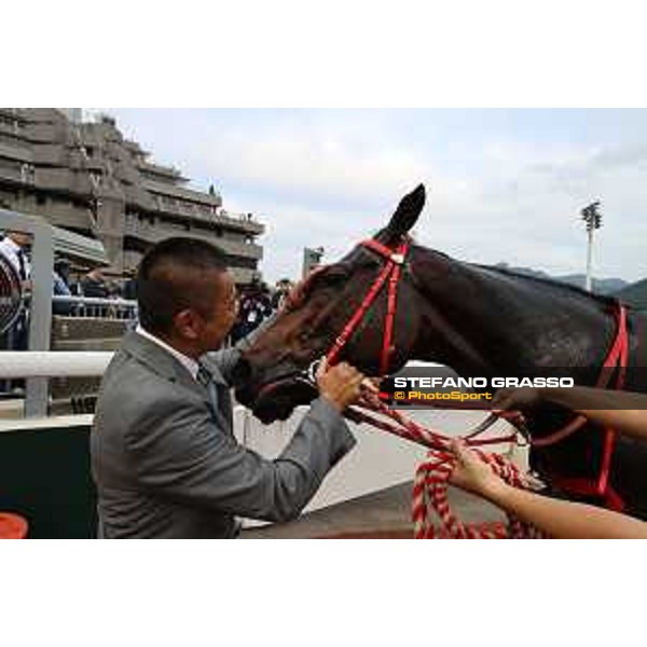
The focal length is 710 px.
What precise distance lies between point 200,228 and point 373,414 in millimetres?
924

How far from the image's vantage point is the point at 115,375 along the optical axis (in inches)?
61.9

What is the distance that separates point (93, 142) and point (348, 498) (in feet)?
8.94

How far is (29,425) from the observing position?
2730 mm

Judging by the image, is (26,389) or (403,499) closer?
(26,389)

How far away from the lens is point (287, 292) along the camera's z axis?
7.09 ft

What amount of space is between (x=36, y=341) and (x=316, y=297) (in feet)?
4.64

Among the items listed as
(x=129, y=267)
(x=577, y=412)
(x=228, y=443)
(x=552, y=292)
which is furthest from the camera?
(x=129, y=267)

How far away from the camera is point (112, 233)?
333 cm

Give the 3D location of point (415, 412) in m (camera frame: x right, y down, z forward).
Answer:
(0.31, 0.30, 2.41)

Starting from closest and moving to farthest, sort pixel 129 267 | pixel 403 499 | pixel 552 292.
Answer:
pixel 552 292, pixel 129 267, pixel 403 499

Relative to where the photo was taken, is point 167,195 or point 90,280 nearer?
point 167,195

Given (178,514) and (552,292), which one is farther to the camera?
(552,292)

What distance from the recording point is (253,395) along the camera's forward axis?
2098 millimetres

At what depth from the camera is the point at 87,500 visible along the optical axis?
2.87m

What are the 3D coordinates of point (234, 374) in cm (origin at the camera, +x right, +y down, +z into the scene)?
(-27, 15, 212)

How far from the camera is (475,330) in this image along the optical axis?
213 cm

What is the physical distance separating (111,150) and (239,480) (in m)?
1.61

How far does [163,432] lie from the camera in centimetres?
146

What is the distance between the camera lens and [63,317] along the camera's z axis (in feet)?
10.5

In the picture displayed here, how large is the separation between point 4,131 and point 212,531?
5.53ft

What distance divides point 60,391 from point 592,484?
2197 millimetres

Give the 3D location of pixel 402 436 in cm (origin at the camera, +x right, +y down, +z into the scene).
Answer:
(23, 32, 204)
